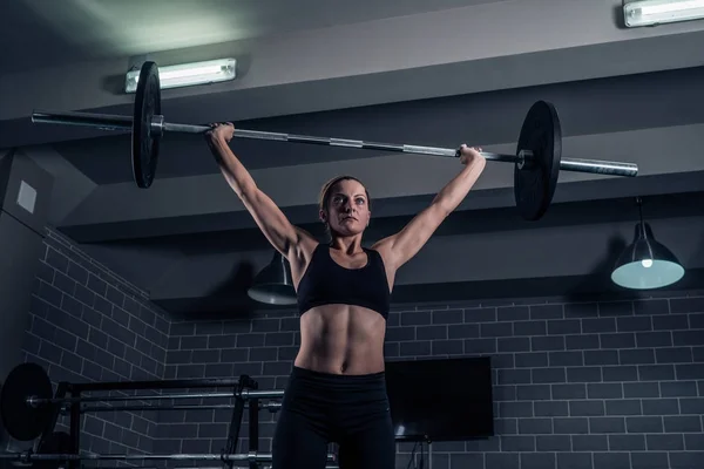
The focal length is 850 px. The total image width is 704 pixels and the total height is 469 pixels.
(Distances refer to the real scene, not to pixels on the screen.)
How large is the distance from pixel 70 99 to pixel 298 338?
273 cm

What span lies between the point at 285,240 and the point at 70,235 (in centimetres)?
320

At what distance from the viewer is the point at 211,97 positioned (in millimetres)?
3660

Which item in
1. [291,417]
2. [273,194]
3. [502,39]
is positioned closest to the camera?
[291,417]

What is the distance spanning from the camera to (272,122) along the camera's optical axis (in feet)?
14.3

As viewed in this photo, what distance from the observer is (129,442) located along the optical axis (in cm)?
569

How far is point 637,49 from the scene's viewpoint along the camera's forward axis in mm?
3205

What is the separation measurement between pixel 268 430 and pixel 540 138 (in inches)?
144

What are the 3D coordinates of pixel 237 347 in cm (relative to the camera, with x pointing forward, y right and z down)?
(617, -83, 82)

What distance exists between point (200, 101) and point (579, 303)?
3089 mm

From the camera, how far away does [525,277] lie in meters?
5.35

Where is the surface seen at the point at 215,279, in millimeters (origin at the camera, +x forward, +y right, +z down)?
(5953, -959, 317)

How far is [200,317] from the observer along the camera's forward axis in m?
6.33

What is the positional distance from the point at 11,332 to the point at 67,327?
2.36 feet

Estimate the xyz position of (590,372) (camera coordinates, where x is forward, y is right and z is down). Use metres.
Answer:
(5.46, 1.53, 0.89)

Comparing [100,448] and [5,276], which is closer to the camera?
[5,276]

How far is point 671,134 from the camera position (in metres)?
4.15

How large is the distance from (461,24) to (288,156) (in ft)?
5.08

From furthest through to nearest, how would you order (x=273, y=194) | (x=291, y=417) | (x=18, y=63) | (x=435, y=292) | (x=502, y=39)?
1. (x=435, y=292)
2. (x=273, y=194)
3. (x=18, y=63)
4. (x=502, y=39)
5. (x=291, y=417)

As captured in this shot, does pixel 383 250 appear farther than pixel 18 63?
No

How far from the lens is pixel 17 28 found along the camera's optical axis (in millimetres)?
3619

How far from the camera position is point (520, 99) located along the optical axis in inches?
158

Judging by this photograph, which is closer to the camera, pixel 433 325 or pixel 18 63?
pixel 18 63
